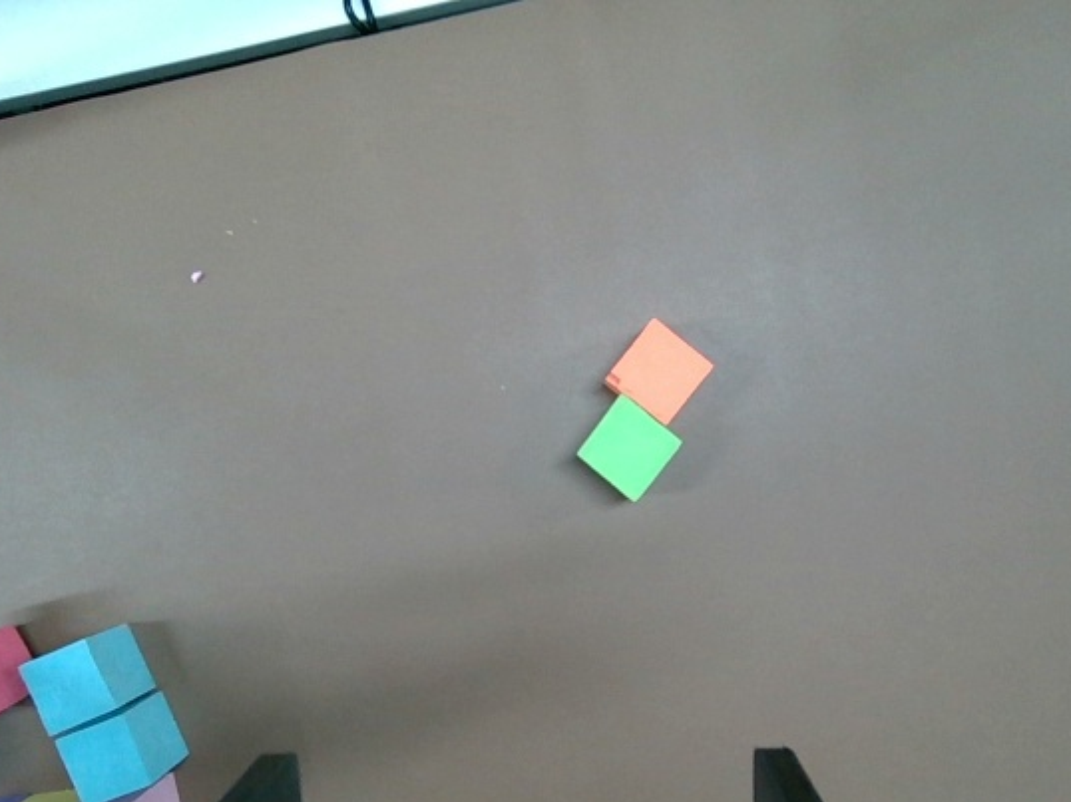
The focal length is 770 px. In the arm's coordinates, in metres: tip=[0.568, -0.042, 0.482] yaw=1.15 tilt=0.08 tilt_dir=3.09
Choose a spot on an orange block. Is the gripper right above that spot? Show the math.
Orange block: pixel (661, 369)
Going straight down, the gripper lands at: (578, 525)
Error right in the picture ≈ 0.066 m
Error up in the picture ≈ 0.124 m
Picture right, in the arm's axes = (cos(yaw), sin(yaw)) = (cos(1.15), sin(1.15)) = (0.408, 0.913)
Picture up, in the arm's axes = (-sin(yaw), cos(yaw)) = (-0.913, 0.408)
Move = error right × picture right + error up × picture up = 0.066 × (0.408, 0.913) + 0.124 × (-0.913, 0.408) = (-0.086, 0.111) m
New position = tip + move = (0.568, -0.042) + (-0.086, 0.111) = (0.482, 0.069) m
Distance to move = √((-0.086)² + 0.111²) = 0.140 m
Lined up (within 0.02 m)? 0.140 ≥ 0.02, so no
